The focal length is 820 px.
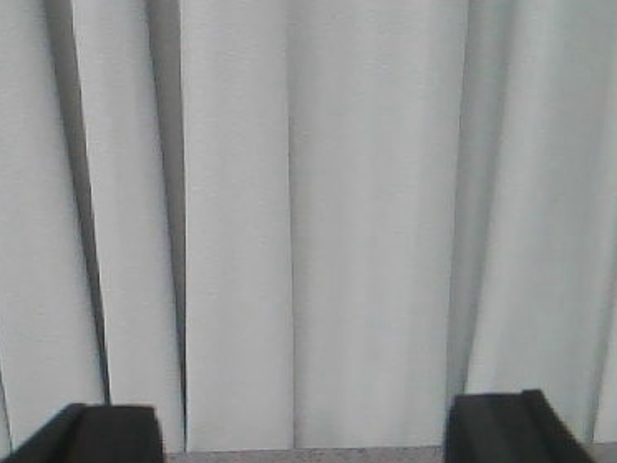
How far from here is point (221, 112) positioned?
601 millimetres

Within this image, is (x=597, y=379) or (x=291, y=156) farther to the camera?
(x=597, y=379)

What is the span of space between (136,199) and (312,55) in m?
0.17

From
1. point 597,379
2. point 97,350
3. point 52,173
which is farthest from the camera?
point 597,379

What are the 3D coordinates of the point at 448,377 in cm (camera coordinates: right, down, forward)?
(12.1, 12.7, 70.7)

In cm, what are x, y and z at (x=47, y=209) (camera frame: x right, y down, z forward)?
(-19.5, -1.6, 61.3)

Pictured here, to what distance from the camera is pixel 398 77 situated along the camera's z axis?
2.014 feet

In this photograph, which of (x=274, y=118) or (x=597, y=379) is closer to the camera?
(x=274, y=118)

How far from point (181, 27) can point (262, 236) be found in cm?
16.8

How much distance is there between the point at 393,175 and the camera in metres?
0.64

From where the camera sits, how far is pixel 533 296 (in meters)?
0.68

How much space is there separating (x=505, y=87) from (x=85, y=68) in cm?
31.1

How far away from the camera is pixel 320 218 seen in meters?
0.67

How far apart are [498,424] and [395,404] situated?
611mm

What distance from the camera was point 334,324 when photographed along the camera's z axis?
0.69 m

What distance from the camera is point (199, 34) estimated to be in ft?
1.91

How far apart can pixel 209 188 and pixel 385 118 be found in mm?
144

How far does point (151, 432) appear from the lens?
0.10 m

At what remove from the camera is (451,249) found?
0.66 m

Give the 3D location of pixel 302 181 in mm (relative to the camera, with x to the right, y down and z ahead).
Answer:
(-5, -40, 658)

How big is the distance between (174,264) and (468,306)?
24.7 cm

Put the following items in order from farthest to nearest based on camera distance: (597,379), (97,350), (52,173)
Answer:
(597,379) → (97,350) → (52,173)
